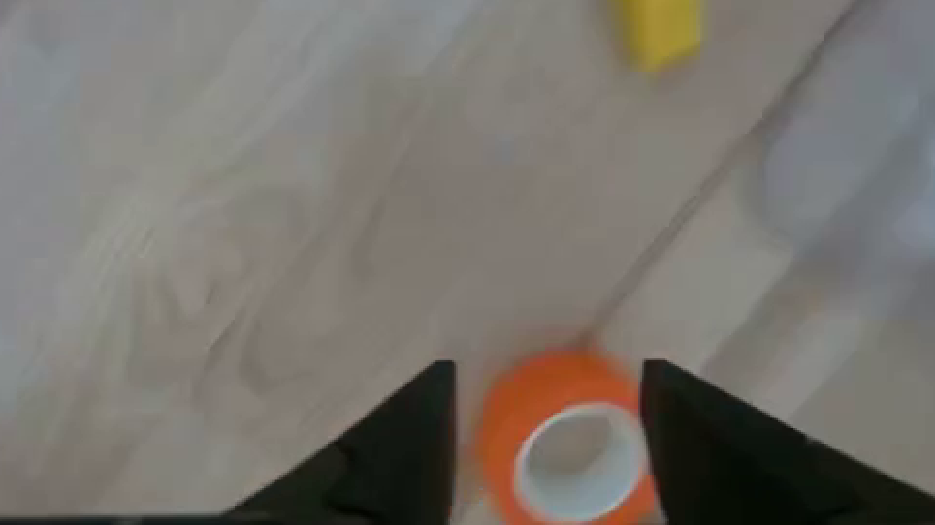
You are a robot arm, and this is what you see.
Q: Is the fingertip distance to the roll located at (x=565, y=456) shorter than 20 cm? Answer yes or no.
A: yes
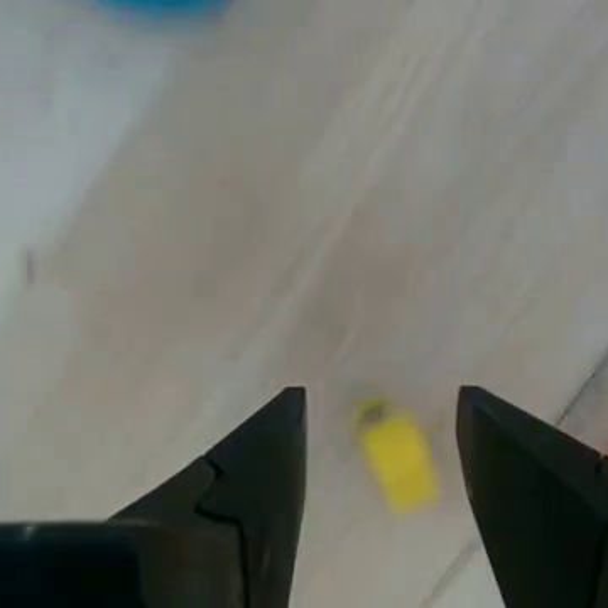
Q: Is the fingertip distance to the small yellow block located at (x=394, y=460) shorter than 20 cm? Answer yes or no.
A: yes
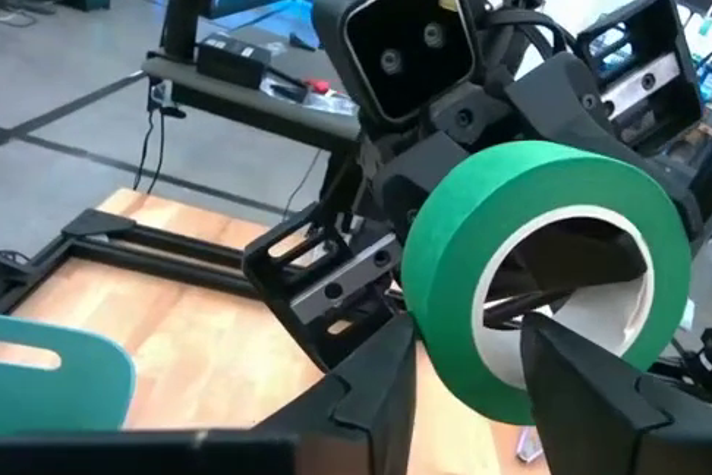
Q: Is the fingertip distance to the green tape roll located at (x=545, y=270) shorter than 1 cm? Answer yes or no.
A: no
